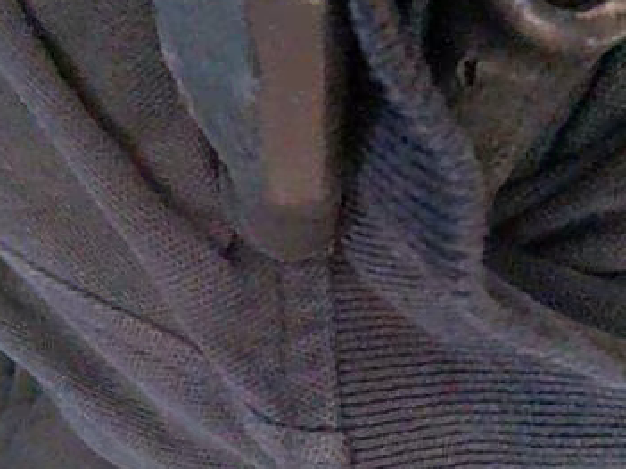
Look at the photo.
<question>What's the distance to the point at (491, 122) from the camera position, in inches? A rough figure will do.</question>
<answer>3 in.</answer>
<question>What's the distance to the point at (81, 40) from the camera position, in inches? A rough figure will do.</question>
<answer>4 in.</answer>
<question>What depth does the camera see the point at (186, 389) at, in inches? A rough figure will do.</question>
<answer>4 in.</answer>
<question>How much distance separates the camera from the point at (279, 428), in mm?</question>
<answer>94 mm.</answer>
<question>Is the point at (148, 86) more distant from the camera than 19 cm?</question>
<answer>No.</answer>
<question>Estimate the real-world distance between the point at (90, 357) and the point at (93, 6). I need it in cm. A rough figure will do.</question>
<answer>6 cm.</answer>
